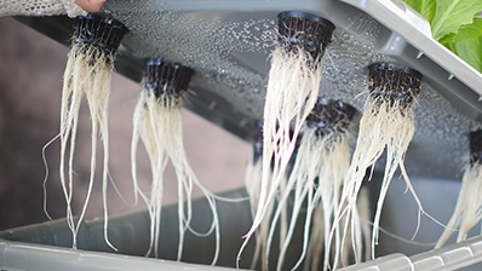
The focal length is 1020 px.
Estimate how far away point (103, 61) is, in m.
0.952
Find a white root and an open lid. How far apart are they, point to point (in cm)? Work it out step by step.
White root: pixel (280, 124), depth: about 88.1 cm
Open lid: pixel (362, 34), depth: about 84.4 cm
Difference in the image plane: about 10.3 cm
Depth difference = 88.1 - 84.4 = 3.7 cm
Distance = sqrt(difference in the image plane^2 + depth difference^2) = sqrt(10.3^2 + 3.7^2) = 10.9 cm
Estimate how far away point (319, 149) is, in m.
1.051
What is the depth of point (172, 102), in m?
1.049
